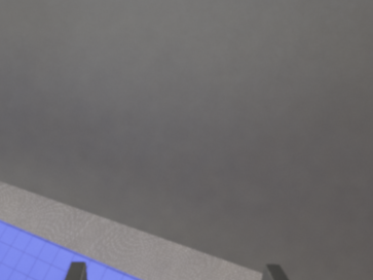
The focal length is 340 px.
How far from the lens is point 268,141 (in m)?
0.49

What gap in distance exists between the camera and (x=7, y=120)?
0.77m

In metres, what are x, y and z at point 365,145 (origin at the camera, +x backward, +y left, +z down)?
(-0.428, -0.204, 0.008)

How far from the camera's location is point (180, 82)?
44.5 cm

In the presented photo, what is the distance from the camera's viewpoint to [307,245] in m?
0.74

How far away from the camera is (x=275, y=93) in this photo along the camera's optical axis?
0.41 meters

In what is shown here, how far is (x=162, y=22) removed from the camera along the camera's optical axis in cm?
37.2

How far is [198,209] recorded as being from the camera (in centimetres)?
80.4

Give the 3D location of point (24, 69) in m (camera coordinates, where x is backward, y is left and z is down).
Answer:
(-0.550, 0.272, -0.119)

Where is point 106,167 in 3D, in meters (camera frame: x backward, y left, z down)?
(-0.794, 0.192, 0.065)

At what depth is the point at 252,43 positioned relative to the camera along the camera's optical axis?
359mm

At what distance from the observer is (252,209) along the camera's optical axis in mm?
693
